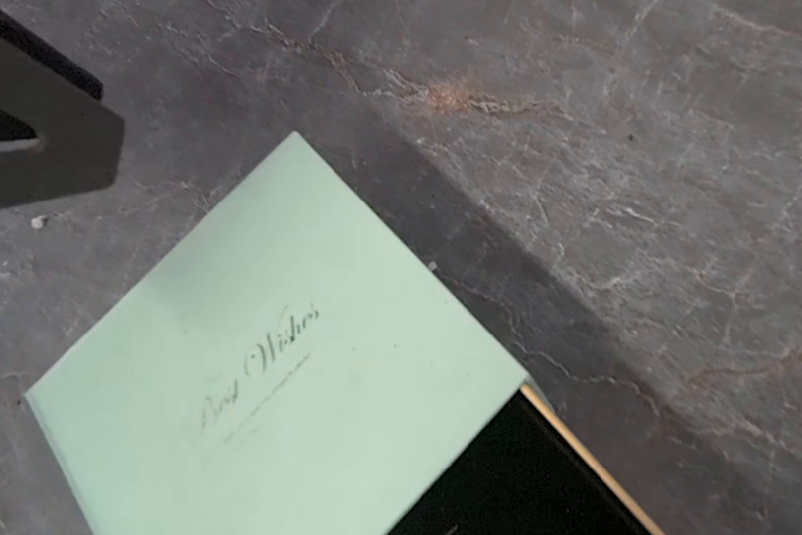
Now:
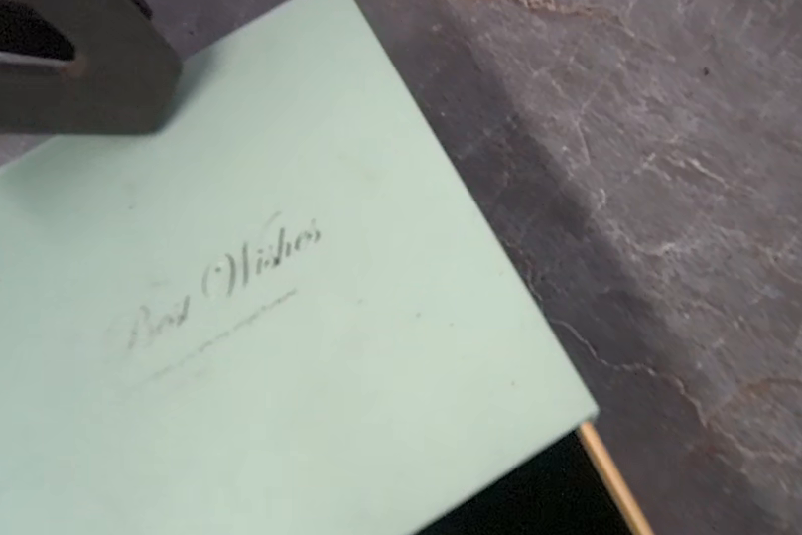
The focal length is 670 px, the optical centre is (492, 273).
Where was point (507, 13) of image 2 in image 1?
[473, 119]
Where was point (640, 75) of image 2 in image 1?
[580, 150]
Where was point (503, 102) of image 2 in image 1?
[477, 189]
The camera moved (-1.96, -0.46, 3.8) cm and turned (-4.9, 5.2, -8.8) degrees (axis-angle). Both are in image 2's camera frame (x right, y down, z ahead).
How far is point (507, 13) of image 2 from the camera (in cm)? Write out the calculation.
Same point in image 1: (473, 119)
Lens distortion: small, but non-square pixels can throw off triangulation
Depth ≈ 16.0 cm
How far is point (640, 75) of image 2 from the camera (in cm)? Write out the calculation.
Same point in image 1: (580, 150)
Lens distortion: small, but non-square pixels can throw off triangulation
Depth ≈ 15.1 cm
